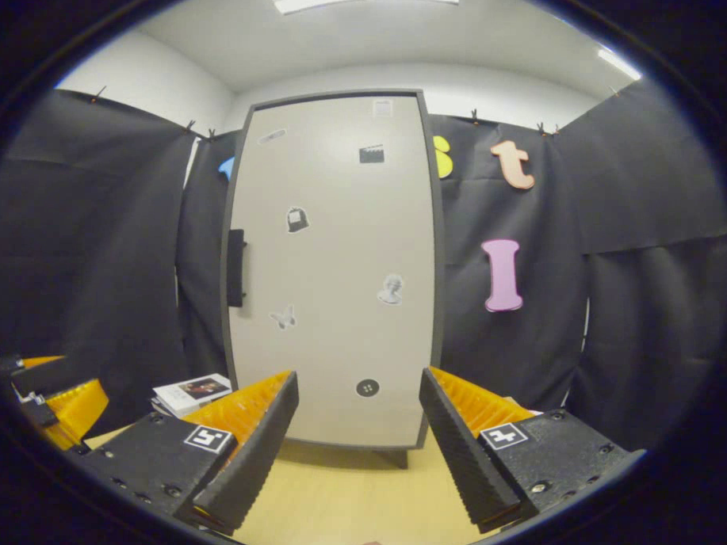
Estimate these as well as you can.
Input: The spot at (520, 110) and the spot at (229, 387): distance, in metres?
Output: 1.947 metres
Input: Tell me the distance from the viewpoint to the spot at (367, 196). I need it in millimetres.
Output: 402 millimetres
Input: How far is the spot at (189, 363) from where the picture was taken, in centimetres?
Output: 91.8 centimetres
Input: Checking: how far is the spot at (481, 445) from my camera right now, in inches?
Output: 2.5 inches
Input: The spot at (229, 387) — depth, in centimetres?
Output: 64.5 centimetres
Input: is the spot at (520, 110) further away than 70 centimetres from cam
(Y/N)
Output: Y
